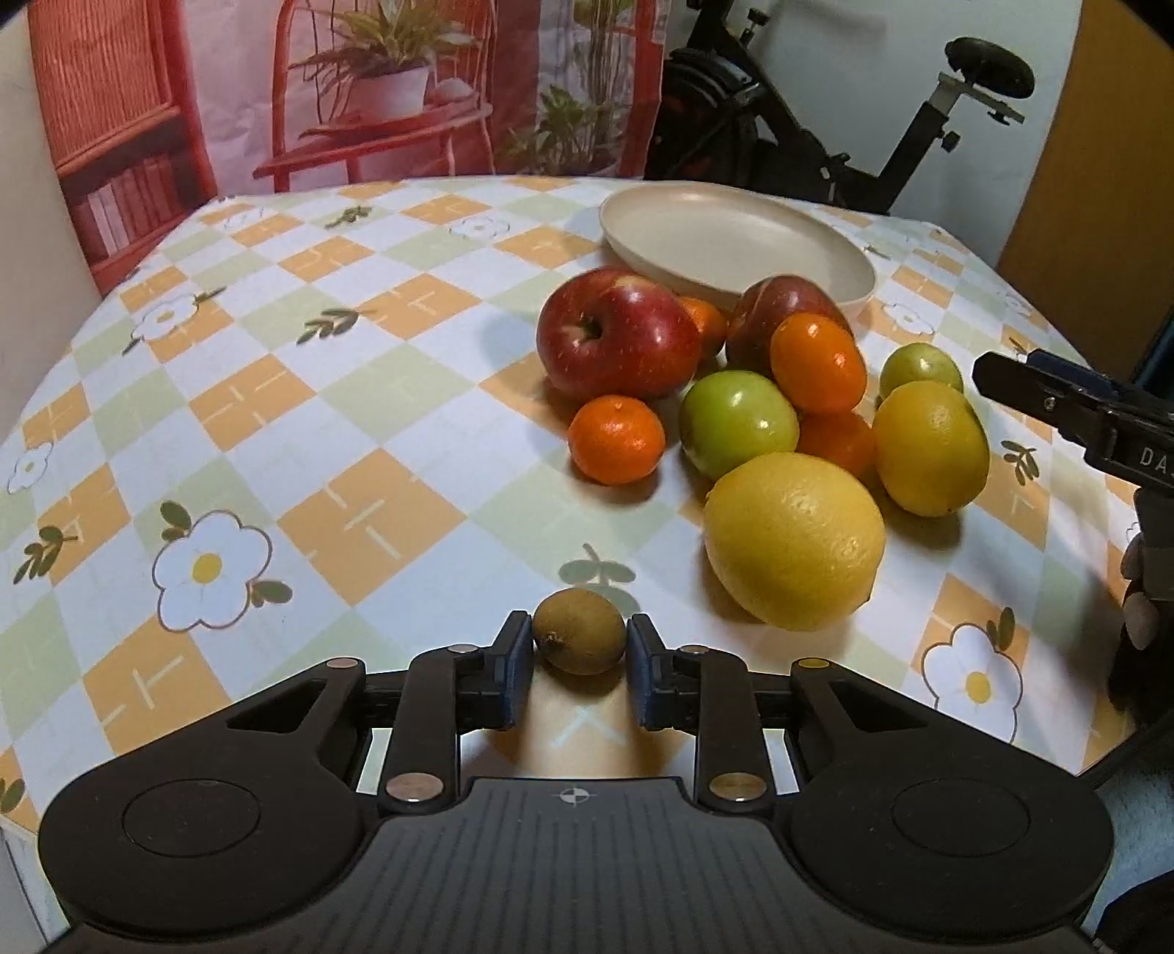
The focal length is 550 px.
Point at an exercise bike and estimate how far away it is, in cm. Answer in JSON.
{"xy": [715, 94], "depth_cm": 104.3}
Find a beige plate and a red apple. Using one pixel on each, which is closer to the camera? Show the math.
Beige plate: at (706, 240), depth ≈ 36.6 cm
Red apple: at (613, 332), depth ≈ 20.6 cm
Depths: 20.6 < 36.6
Closer to the camera: red apple
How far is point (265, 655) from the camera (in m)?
0.162
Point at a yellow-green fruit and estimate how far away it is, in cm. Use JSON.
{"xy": [792, 528], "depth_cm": 15.1}
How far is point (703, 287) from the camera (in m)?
0.281
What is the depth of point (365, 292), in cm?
30.3
